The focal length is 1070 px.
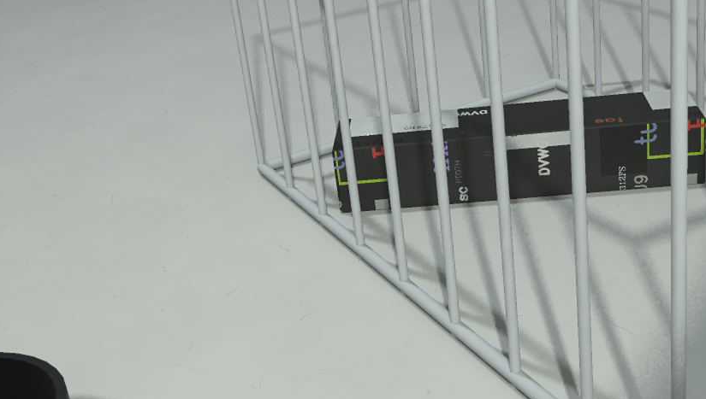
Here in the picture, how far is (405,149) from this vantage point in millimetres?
569

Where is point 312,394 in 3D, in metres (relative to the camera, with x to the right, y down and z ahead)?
(-0.016, 0.079, 0.432)

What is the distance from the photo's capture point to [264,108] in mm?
766

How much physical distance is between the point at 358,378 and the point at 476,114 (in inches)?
8.16

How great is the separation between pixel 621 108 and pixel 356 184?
159 mm

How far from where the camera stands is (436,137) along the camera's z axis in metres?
0.420

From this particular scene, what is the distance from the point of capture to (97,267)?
1.845 feet

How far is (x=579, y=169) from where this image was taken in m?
0.335

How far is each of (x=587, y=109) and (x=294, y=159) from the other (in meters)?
0.182

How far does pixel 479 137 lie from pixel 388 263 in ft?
0.314

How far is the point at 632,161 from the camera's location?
1.847 ft

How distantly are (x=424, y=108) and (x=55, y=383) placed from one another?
45.3 cm

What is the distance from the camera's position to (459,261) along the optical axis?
52.0cm

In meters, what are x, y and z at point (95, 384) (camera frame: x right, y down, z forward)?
(-0.110, 0.079, 0.459)

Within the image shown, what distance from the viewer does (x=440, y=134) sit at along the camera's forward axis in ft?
1.377

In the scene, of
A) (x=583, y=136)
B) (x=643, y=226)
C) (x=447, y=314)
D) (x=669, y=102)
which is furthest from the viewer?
(x=669, y=102)

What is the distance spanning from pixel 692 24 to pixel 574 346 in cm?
46.6

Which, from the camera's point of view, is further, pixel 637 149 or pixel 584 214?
pixel 637 149

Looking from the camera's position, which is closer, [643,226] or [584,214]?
[584,214]

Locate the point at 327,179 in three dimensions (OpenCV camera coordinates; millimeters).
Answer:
(-15, -12, 633)

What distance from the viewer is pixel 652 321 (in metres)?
0.450

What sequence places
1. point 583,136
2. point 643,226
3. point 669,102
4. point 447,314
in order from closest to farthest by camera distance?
point 583,136 → point 447,314 → point 643,226 → point 669,102

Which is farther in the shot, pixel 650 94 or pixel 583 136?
pixel 650 94
